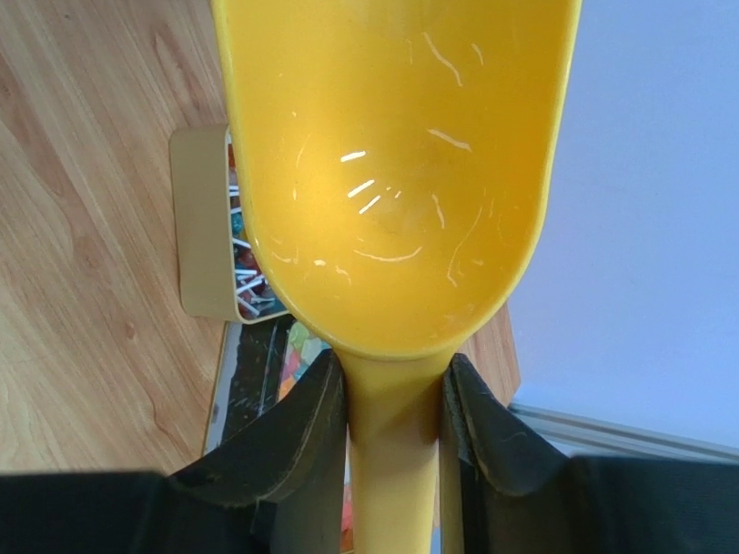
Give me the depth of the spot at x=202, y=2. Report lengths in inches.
The spot at x=202, y=2 sits about 14.1 inches away.
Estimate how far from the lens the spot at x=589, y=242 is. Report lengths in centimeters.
Somewhere near 64.0 centimeters.
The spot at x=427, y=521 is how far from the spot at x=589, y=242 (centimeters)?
Close to 54.6 centimeters.
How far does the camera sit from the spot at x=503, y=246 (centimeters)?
Roughly 11.4 centimeters.
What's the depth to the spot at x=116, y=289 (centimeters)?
I'd estimate 32.6 centimeters.
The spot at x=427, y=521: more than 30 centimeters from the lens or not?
No
